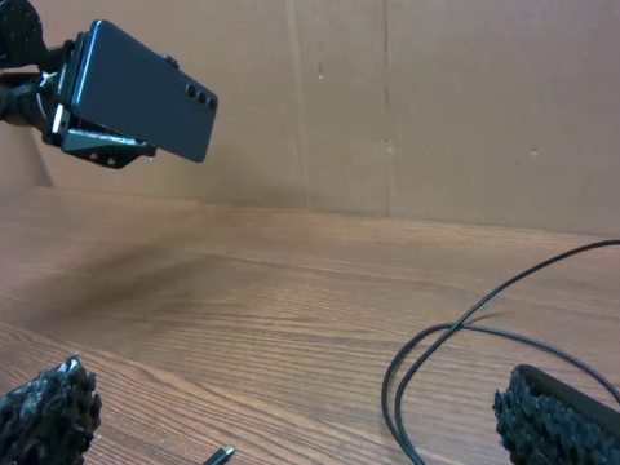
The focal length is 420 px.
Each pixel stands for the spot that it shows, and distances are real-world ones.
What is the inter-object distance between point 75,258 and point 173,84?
1.430ft

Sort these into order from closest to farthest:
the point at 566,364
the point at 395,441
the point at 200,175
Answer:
the point at 395,441
the point at 566,364
the point at 200,175

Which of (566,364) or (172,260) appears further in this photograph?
(172,260)

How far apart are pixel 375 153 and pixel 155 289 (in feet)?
1.23

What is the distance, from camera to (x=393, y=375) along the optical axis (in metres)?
0.41

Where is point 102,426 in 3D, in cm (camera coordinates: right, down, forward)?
(-19.9, 18.6, 39.7)

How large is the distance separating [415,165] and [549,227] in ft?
0.67

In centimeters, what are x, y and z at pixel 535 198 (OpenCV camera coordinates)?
(30.8, -4.7, 57.4)

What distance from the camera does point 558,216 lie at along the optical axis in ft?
1.88

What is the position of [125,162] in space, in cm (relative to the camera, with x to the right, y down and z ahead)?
(-18.1, -6.9, 40.8)

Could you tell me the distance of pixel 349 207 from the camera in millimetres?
698

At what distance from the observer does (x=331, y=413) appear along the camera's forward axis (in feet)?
1.25

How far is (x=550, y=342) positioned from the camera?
421mm

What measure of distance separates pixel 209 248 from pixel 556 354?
47.9cm

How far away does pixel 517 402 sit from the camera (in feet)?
0.30

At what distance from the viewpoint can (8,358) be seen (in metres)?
0.49

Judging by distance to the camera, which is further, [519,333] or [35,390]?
[519,333]

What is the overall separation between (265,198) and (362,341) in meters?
0.38

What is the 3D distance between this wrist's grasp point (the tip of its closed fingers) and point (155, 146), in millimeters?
336

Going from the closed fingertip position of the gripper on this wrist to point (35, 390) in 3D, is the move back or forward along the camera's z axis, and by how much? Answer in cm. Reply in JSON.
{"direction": "back", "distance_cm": 2.0}

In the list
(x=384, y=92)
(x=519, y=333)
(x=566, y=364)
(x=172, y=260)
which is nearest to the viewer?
(x=566, y=364)

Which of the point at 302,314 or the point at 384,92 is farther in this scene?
the point at 384,92

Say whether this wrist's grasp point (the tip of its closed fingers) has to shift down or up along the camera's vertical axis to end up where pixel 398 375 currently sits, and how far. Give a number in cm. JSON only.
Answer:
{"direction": "down", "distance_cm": 10.5}

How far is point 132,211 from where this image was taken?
0.82 m

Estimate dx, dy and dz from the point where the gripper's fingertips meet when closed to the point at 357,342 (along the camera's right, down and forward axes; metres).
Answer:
(0.052, 0.085, 0.359)

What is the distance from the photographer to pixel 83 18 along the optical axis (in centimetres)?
73.2

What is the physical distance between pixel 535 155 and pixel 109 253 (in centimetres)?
65.5
